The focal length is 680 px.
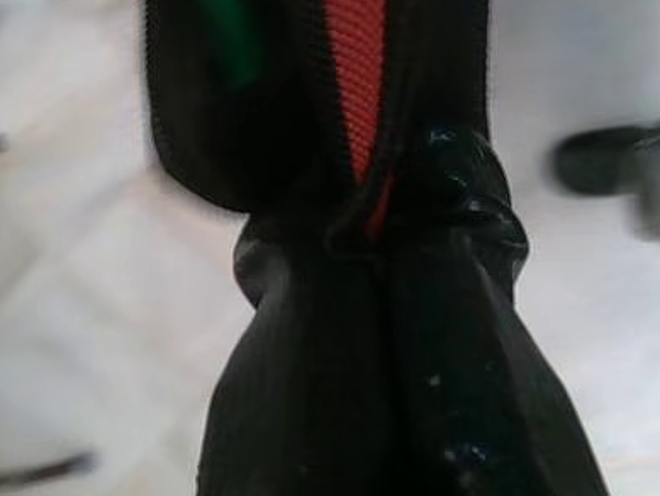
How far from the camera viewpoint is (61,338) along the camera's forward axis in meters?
0.88

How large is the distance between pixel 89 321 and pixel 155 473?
21.3cm

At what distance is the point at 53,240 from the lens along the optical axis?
0.85 meters

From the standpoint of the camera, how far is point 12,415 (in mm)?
910

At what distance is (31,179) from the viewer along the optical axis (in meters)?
0.84

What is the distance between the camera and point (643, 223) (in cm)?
40.7

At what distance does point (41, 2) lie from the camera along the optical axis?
2.629 feet

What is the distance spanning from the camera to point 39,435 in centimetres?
91.0

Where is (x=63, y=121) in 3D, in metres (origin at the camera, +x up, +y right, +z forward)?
(0.157, -0.329, 0.823)

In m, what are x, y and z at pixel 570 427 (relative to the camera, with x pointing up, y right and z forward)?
(-0.022, 0.029, 0.085)

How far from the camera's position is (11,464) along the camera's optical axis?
927 millimetres

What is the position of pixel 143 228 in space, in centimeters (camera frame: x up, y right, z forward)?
(2.4, -22.7, 83.0)

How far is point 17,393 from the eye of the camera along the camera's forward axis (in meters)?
0.90

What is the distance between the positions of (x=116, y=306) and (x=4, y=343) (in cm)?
17.2
